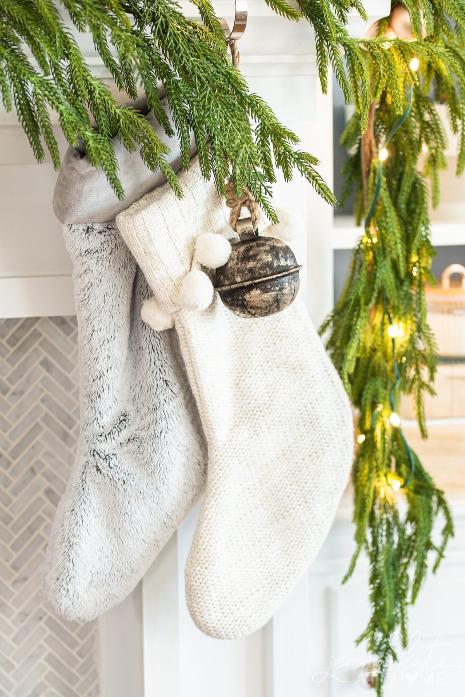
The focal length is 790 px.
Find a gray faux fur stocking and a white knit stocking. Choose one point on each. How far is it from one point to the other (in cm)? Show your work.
Gray faux fur stocking: pixel (120, 415), depth ≈ 79.4 cm
White knit stocking: pixel (246, 423), depth ≈ 78.5 cm
Offset in the image plane ≈ 12.6 cm
Depth offset = 79.4 − 78.5 = 0.9 cm
Total distance = √(offset in the image plane² + depth offset²) = √(12.6² + 0.9²) = 12.6 cm
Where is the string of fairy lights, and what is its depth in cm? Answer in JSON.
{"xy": [388, 316], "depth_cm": 94.8}
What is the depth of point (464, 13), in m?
0.727
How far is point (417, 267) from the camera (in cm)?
95.8
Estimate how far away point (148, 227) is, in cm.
71.0
